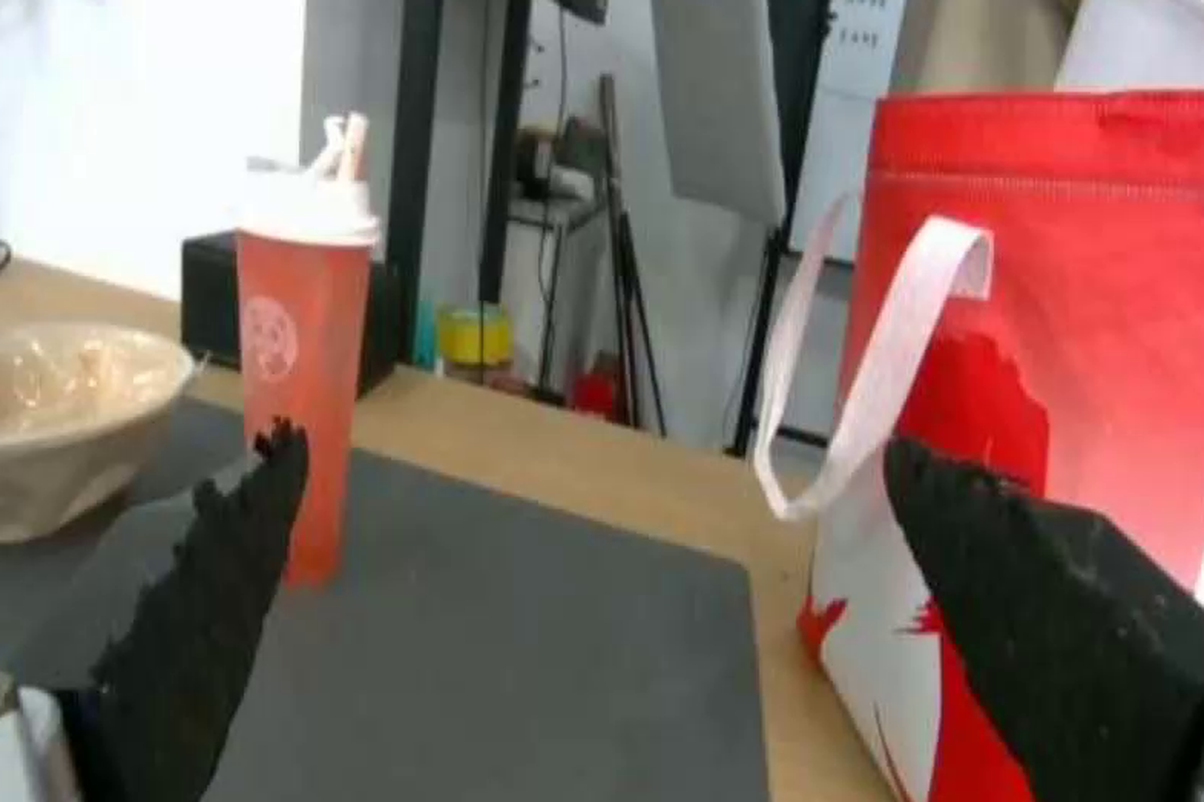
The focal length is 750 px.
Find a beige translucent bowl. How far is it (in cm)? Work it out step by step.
Pixel: (65, 388)
Opposite edges: (7, 332), (42, 535)
Size in pixels = √((42 - 7)² + (535 - 332)²) = 206 px
True size ≈ 14.1 cm
Depth = focal length · true size / size in pixels = 750 · 14.1 / 206 = 51.3 cm
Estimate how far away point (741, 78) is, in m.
1.652
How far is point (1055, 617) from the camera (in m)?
0.090
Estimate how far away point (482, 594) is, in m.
0.513
